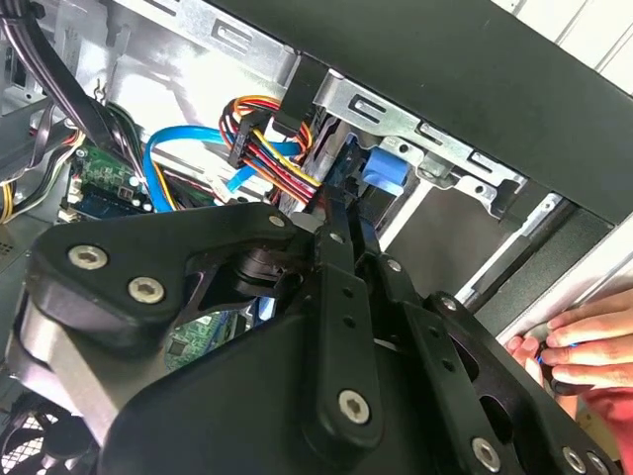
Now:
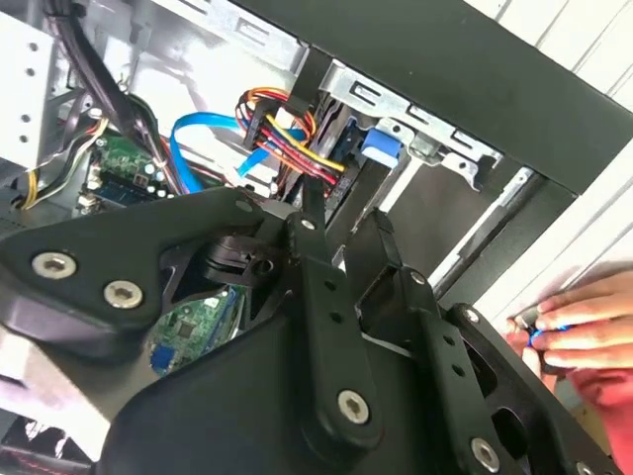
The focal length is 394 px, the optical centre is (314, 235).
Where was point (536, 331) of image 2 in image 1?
[546, 348]
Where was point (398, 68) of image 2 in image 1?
[406, 80]
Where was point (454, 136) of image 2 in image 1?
[471, 158]
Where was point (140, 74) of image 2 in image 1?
[124, 80]
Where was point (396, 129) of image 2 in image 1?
[403, 148]
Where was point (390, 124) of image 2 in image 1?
[396, 143]
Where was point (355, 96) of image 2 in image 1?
[355, 112]
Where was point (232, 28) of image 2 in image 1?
[208, 32]
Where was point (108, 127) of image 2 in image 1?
[87, 137]
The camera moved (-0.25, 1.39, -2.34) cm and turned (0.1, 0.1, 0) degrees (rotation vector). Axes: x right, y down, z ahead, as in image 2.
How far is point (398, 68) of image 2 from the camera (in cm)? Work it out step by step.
Match in image 1: (406, 80)
Lens distortion: small
Without the rotation = (406, 80) rotated by (-0.1, -0.1, 0) degrees = (405, 81)
Parallax in y = 81 − 68 = 13 px
Pixels from centre = 81 − 235 = -154 px
Depth = (focal length × move down − pixels from centre × move ahead) ÷ parallax = (394 × 1.39 − (-154) × (-2.34)) ÷ 13 = (547.66 − 360.36) ÷ 13 = 187.3 ÷ 13 = 14.4 cm
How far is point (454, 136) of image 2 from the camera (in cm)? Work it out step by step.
Match in image 1: (471, 158)
Lens distortion: small
Without the rotation = (471, 158) rotated by (-0.1, -0.1, 0) degrees = (470, 159)
Parallax in y = 159 − 136 = 23 px
Pixels from centre = 159 − 235 = -76 px
Depth = (focal length × move down − pixels from centre × move ahead) ÷ parallax = (394 × 1.39 − (-76) × (-2.34)) ÷ 23 = (547.66 − 177.84) ÷ 23 = 369.82 ÷ 23 = 16.1 cm
